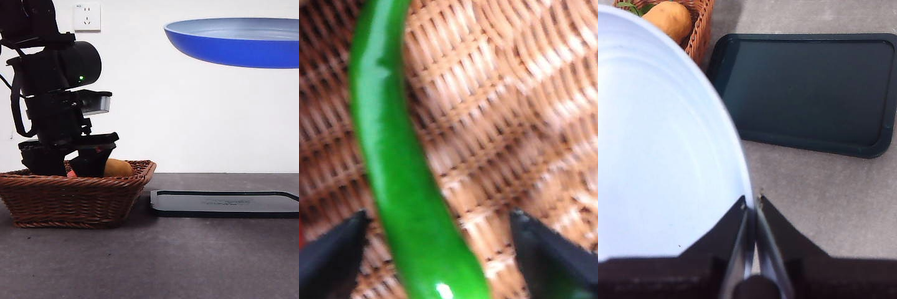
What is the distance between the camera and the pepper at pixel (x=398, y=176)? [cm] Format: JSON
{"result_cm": 11.4}
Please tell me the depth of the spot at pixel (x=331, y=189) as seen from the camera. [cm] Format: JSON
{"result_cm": 13.7}
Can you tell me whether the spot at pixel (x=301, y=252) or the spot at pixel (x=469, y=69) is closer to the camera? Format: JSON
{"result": "spot at pixel (x=301, y=252)"}
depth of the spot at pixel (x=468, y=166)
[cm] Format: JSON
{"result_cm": 14.5}
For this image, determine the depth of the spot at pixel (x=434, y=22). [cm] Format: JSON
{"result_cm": 14.2}
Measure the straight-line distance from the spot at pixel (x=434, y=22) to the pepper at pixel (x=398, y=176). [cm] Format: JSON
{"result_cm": 7.2}
